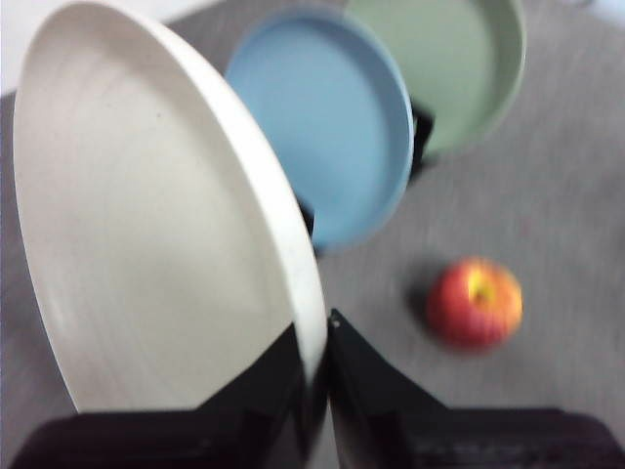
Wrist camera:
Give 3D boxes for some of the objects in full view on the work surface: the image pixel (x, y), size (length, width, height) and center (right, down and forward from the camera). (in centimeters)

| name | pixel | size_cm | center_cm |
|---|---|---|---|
| red apple | [476, 303] | [6.9, 6.4, 6.8] | [12.9, 6.6, 36.6] |

